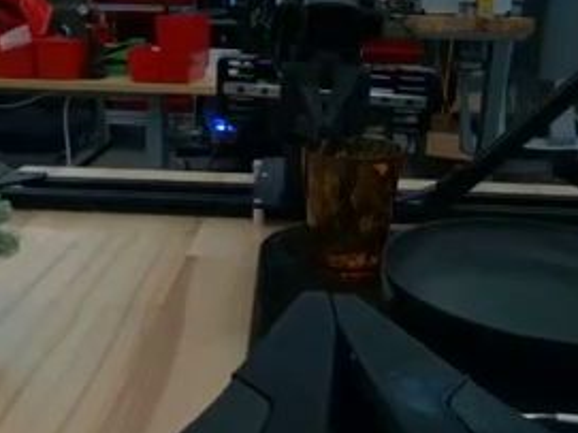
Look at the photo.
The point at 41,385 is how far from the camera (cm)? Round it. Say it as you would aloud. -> forty-five centimetres
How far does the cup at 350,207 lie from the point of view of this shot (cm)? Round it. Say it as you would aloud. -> sixty centimetres
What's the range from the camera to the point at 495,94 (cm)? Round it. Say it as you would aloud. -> two hundred thirty-two centimetres
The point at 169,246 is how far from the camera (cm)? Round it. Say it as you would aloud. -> sixty-nine centimetres
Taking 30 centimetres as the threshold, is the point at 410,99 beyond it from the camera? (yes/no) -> yes
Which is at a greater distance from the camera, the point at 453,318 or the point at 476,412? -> the point at 453,318
